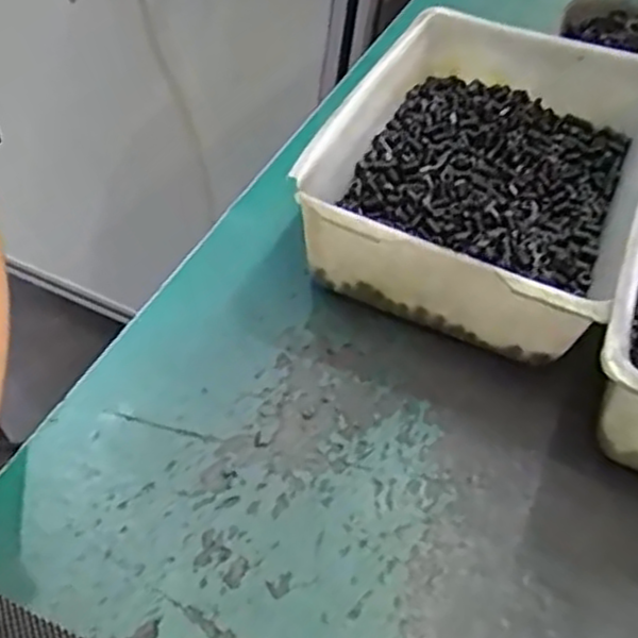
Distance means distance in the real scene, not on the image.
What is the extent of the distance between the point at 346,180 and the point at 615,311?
0.461ft

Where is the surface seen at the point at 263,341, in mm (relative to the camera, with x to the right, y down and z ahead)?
(-23, 10, 335)

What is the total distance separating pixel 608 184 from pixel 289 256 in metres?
0.167

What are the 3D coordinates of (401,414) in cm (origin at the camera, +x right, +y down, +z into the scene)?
(3.1, 3.7, 30.9)

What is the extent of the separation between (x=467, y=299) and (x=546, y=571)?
102 mm

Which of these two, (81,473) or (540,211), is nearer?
(81,473)

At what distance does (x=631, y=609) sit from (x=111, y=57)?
75.2 centimetres

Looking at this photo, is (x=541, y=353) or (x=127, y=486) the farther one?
(x=541, y=353)

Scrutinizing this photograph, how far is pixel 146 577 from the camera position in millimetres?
255

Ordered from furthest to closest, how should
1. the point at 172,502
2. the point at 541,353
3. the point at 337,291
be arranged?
the point at 337,291, the point at 541,353, the point at 172,502

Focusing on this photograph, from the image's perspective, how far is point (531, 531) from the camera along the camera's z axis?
283mm

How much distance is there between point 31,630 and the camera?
0.235m

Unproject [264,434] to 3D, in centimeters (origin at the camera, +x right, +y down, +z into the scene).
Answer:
(-2.1, 4.3, 29.9)

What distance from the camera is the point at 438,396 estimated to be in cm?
32.5

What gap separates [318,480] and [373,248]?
0.091 m

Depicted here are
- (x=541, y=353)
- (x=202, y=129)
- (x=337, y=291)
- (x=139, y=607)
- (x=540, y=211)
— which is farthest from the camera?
(x=202, y=129)

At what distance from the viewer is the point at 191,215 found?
87.4cm

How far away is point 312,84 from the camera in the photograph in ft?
2.614

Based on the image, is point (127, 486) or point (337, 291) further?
point (337, 291)

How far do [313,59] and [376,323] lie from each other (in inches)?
19.93

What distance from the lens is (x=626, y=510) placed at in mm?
290

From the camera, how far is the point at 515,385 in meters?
0.324

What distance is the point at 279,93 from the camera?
826 millimetres
